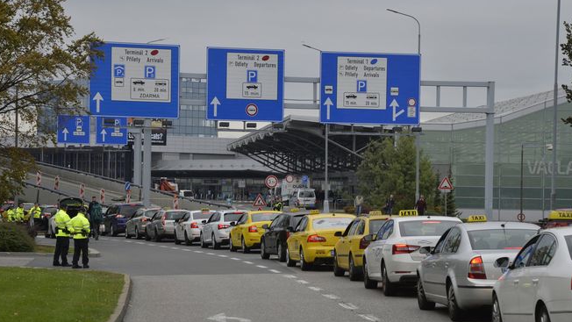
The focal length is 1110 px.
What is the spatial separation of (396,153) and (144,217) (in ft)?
79.7

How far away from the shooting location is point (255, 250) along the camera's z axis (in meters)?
39.0

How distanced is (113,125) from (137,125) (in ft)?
3.95

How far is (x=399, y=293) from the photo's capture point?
799 inches

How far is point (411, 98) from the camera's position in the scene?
4500cm

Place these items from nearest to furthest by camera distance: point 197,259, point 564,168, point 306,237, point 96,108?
point 306,237, point 197,259, point 96,108, point 564,168

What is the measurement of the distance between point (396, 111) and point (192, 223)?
9415mm

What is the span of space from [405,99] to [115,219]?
58.6 ft

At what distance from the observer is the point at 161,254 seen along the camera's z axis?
35599 millimetres

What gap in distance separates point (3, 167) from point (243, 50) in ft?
43.2

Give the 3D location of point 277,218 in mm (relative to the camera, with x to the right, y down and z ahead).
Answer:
(-241, 1672, 32059)

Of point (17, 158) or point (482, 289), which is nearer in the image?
point (482, 289)

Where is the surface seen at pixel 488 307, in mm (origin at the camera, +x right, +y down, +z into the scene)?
(2735, 1982, 15028)

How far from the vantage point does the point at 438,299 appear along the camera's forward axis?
16.1 metres

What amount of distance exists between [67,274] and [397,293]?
264 inches

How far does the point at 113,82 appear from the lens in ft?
143

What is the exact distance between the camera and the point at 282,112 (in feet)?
148

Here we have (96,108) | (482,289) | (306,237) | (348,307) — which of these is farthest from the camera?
(96,108)

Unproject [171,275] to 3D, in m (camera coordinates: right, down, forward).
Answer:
(-2.61, 2.60, 25.29)

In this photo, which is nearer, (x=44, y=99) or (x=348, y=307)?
(x=348, y=307)

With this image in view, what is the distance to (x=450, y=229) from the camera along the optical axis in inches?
641

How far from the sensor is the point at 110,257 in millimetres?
33685

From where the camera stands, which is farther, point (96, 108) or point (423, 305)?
point (96, 108)
